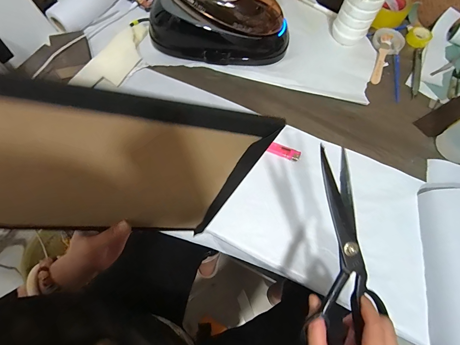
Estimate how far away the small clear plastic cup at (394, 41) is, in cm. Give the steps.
Opposite edges: (372, 41), (405, 41)
True size across the line of sight ~ 7.9 cm
Apparent size = 405 - 372 = 33 px
Focal length ~ 270 px
Distance = focal length * true size / apparent size = 270 * 7.9 / 33 = 64.6 cm
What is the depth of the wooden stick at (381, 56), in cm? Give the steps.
Opposite edges: (388, 34), (375, 84)
True size across the line of sight ~ 12.0 cm
Apparent size = sqrt((388 - 375)**2 + (84 - 34)**2) = 52 px
Distance = focal length * true size / apparent size = 270 * 12.0 / 52 = 62.3 cm
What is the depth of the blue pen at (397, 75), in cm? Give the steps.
Opposite edges: (396, 54), (397, 102)
True size across the line of sight ~ 10.7 cm
Apparent size = sqrt((397 - 396)**2 + (102 - 54)**2) = 48 px
Distance = focal length * true size / apparent size = 270 * 10.7 / 48 = 60.2 cm
